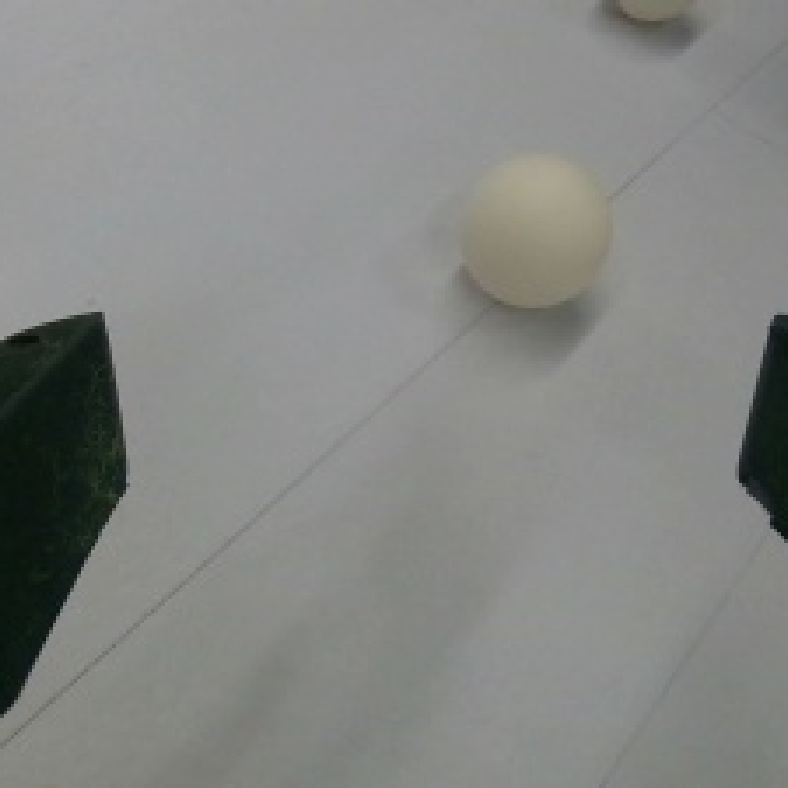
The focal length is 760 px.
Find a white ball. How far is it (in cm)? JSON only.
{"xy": [537, 222], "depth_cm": 18.7}
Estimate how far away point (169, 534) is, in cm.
17.1
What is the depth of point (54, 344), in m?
0.086
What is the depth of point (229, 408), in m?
0.190
